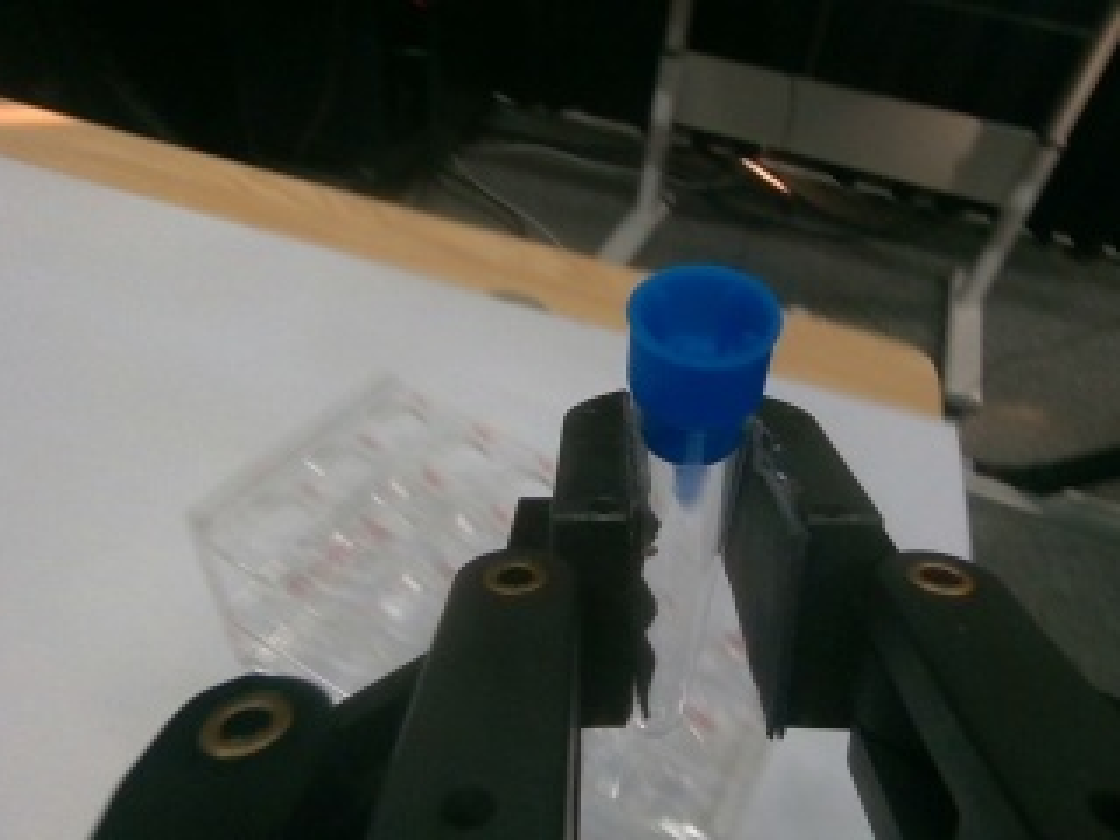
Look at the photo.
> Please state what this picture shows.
The picture shows a black gripper holding a clear, capped tube above a white-covered table on which a transparent rack rests.
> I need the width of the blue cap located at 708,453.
~0.013 m
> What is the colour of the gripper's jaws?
The gripper's jaws are black.
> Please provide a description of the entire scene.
In the foreground, the two black jaws of a gripper hold a transparent tube closed with a blue cap. Beneath it, a clear rack with reddish markings rests on a white surface with a wood-toned edge. Beyond the table, a metal frame stands on a grey floor against a dark background.
